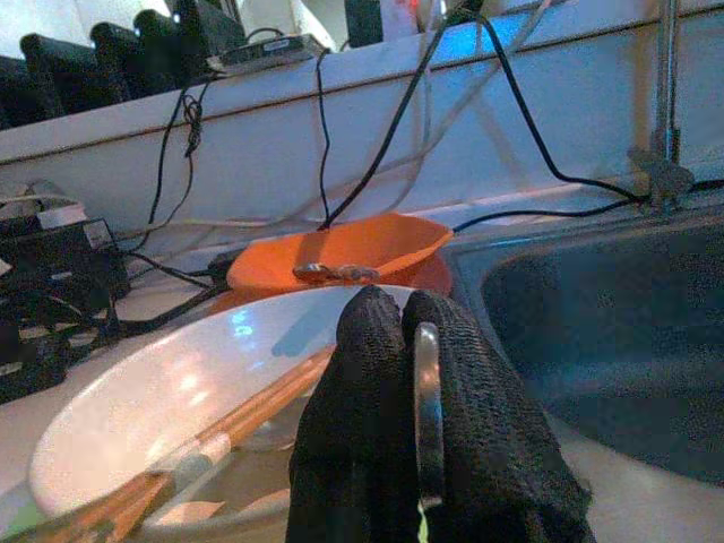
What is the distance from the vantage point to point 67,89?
1.992 feet

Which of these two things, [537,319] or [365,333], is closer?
[365,333]

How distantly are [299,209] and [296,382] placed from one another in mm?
391

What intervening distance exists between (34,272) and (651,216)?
68.6 cm

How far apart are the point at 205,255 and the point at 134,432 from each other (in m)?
0.426

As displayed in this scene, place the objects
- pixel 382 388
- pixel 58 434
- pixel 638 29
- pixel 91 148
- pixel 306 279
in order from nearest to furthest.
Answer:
pixel 382 388
pixel 58 434
pixel 306 279
pixel 638 29
pixel 91 148

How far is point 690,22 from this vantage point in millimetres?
470

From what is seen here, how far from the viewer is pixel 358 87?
515mm

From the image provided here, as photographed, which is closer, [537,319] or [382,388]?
[382,388]

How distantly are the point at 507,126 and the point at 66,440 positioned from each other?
50.2 cm

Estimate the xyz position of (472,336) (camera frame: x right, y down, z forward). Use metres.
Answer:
(0.017, 0.010, 0.073)

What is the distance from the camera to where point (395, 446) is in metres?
0.060

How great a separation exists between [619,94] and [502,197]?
16.3cm

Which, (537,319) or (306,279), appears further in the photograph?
(537,319)

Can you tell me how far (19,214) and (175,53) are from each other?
0.291 m

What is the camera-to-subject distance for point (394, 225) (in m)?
0.447

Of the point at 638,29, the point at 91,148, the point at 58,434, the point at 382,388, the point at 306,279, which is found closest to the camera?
the point at 382,388

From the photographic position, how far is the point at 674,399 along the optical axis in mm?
462

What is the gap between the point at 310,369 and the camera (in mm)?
205

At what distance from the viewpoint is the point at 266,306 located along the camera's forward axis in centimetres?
25.6

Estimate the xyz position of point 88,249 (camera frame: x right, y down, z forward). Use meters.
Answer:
(-0.333, -0.027, 0.545)

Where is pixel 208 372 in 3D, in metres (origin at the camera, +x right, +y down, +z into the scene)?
(-0.082, 0.053, 0.239)

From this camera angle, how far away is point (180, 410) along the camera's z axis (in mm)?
217
